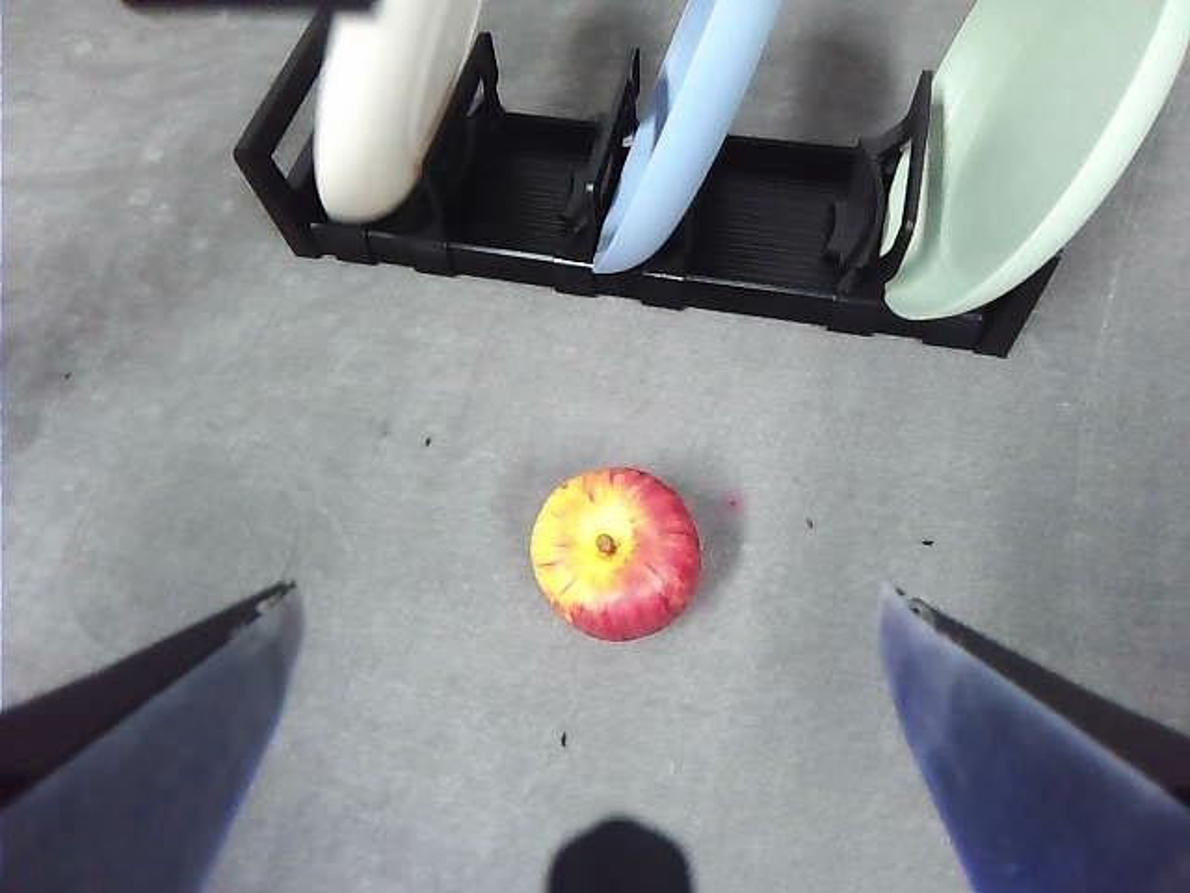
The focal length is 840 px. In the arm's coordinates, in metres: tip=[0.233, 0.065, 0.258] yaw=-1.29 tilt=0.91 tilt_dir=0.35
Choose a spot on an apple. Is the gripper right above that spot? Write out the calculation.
Apple: at (616, 553)
Where the gripper would land: (649, 812)
Offset right in the picture ≈ -0.011 m
Offset up in the picture ≈ 0.088 m
Picture right, in the arm's axes = (cos(yaw), sin(yaw)) = (cos(-1.29), sin(-1.29)) = (0.277, -0.961)
Picture up, in the arm's axes = (-sin(yaw), cos(yaw)) = (0.961, 0.277)
Move = offset right × picture right + offset up × picture up = -0.011 × (0.277, -0.961) + 0.088 × (0.961, 0.277) = (0.082, 0.035) m
Goal = tip + move = (0.233, 0.065) + (0.082, 0.035) = (0.315, 0.100) m
Length of the move = √(0.082² + 0.035²) = 0.089 m
Lined up (within 0.02 m)? 0.089 ≥ 0.02, so no
